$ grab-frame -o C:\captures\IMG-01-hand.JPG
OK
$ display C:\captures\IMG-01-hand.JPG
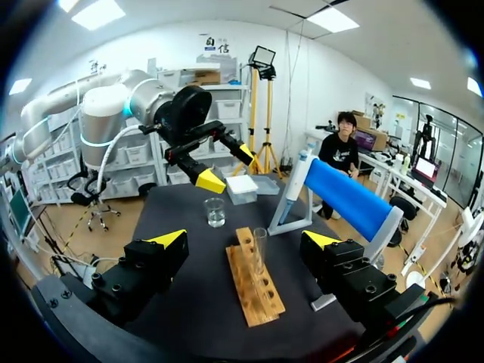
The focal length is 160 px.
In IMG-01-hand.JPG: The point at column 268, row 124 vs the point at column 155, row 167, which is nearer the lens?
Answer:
point at column 155, row 167
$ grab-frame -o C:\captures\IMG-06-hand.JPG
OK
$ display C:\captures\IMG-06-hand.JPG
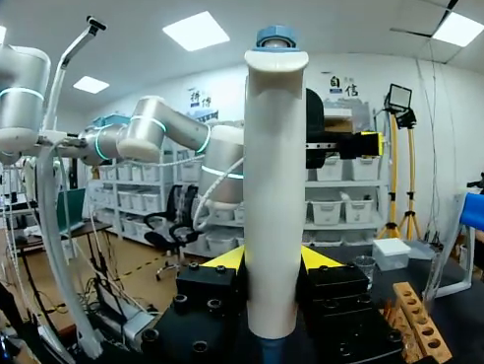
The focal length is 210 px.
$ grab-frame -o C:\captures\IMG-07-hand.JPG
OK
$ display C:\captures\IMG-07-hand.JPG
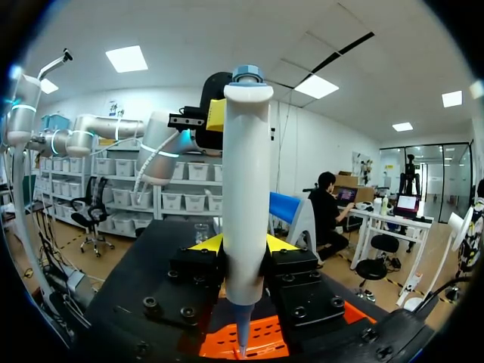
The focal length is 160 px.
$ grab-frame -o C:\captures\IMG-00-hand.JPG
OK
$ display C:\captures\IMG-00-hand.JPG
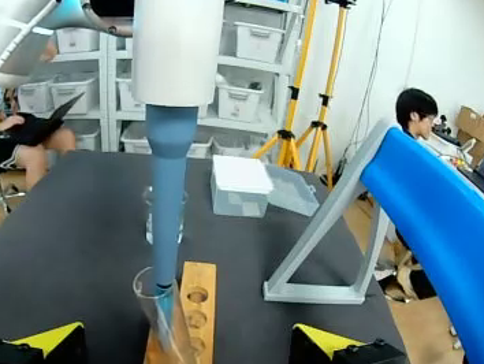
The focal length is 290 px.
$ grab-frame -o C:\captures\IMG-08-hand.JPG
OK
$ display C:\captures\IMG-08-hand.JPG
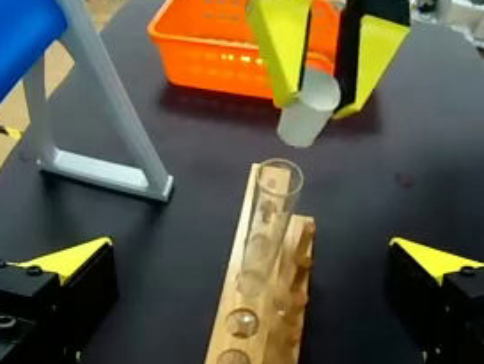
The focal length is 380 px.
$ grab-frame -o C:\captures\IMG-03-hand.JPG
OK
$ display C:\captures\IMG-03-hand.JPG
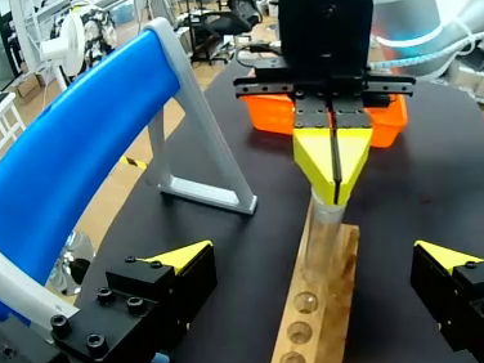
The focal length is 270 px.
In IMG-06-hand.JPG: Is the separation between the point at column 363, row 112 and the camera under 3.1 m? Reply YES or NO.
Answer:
YES
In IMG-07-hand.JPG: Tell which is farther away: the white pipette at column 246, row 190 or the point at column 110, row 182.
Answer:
point at column 110, row 182
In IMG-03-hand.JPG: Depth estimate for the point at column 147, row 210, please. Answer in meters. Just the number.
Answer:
0.43
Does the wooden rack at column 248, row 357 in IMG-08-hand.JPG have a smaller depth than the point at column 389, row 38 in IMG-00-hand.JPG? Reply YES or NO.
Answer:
YES
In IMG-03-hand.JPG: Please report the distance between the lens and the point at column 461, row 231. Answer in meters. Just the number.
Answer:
0.31
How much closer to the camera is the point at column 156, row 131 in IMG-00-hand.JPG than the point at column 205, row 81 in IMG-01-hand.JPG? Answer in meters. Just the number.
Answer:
1.64
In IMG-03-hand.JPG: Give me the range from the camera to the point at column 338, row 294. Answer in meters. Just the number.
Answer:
0.29
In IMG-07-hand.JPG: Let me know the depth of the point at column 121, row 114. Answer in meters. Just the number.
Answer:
2.09
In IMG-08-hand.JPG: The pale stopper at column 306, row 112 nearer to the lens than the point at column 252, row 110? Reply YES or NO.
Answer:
YES
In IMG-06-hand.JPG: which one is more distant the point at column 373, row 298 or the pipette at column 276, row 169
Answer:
point at column 373, row 298
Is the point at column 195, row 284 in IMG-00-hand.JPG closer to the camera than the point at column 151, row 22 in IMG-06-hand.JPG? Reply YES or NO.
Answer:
YES
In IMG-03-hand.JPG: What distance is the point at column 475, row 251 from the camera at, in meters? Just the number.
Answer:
0.28
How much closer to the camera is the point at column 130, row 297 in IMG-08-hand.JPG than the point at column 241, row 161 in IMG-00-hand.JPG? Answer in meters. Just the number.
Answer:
0.28
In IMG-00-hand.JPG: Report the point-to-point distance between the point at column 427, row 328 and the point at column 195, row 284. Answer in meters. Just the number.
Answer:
1.70
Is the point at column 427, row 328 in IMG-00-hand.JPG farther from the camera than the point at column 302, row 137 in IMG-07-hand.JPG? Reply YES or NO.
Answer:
NO
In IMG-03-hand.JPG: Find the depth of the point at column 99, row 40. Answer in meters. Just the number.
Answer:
1.71
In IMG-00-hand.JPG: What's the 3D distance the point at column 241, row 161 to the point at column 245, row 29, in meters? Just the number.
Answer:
1.31
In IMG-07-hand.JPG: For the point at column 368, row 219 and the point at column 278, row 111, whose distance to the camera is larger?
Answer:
point at column 278, row 111
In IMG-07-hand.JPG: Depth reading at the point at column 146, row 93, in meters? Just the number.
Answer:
2.23
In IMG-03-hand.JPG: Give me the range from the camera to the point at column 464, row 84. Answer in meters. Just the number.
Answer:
1.48
